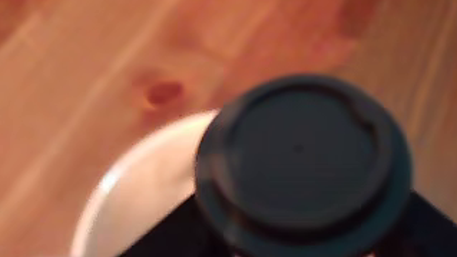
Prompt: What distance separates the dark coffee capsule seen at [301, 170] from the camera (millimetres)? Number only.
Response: 102

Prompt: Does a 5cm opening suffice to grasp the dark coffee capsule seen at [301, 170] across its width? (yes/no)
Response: Yes

